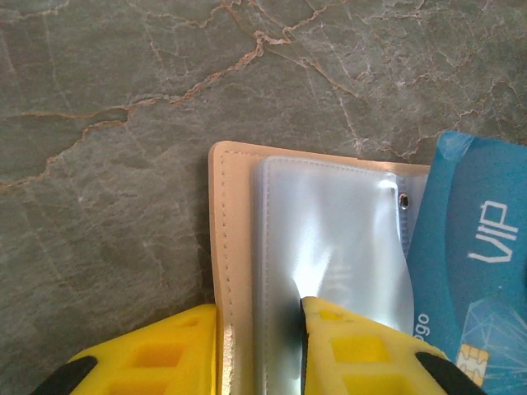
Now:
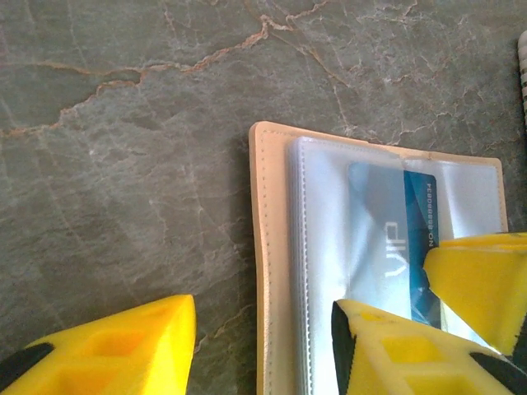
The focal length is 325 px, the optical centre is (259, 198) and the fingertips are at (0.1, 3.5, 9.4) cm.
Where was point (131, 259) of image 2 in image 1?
[127, 305]
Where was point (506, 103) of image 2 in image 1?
out of view
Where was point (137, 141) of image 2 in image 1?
[128, 183]
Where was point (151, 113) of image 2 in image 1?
[140, 151]
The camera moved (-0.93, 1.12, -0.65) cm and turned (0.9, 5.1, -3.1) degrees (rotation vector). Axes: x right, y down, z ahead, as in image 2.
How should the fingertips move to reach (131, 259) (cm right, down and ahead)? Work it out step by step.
Same point in image 1: (127, 305)
Lens distortion: small
Corrected for the turn = (127, 305) rotated by (-0.9, -5.1, 3.1) degrees = (85, 307)
Disparity in y = 307 - 259 = 48 px
Pixels from centre = 307 - 198 = 109 px
Depth = (focal length * move down - pixels from centre * move ahead) / disparity = (325 * 1.12 - 109 * (-0.65)) / 48 = (364 - (-70.85)) / 48 = 434.85 / 48 = 9.1 cm
Right of the camera = (x - centre x) * depth / focal length = (131 - 259) * 9.1 / 325 = -3.6 cm
Down from the camera = (y - centre y) * depth / focal length = (259 - 198) * 9.1 / 325 = 1.7 cm
From the fingertips = (right, down, depth) - fingertips = (-3.6, 1.7, 9.1) - (0.1, 3.5, 9.4) = (-3.7, -1.8, -0.3) cm
Would closing now pinch that exact spot? maybe
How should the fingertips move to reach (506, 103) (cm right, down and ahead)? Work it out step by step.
Same point in image 1: out of view, so can't triangulate
Estimated depth: about 21.1 cm
Right of the camera: about 16.2 cm
Down from the camera: about -6.3 cm
From the fingertips = (right, down, depth) - fingertips = (16.2, -6.3, 21.1) - (0.1, 3.5, 9.4) = (16.1, -9.8, 11.7) cm
Would closing now pinch that exact spot? no
